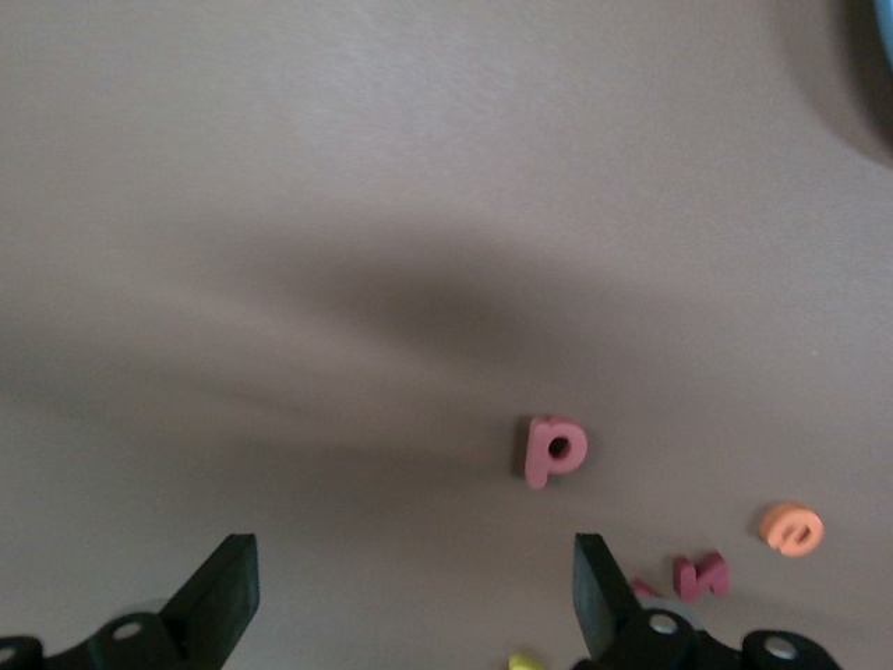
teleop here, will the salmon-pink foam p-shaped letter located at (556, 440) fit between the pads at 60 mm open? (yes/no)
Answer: yes
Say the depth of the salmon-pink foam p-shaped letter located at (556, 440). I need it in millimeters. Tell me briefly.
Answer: About 247 mm from the camera.
